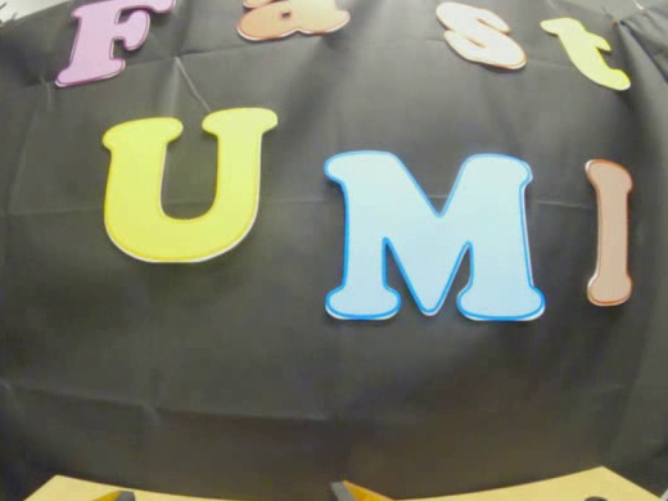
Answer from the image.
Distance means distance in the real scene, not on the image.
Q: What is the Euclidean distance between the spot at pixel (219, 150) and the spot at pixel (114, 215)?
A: Around 15.5 centimeters, point to point.
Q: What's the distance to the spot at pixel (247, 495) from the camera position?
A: Roughly 40.4 centimeters.
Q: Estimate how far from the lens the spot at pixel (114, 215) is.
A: The depth is 44.4 centimeters.
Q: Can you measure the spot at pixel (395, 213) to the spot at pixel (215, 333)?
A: roughly 25.4 centimeters
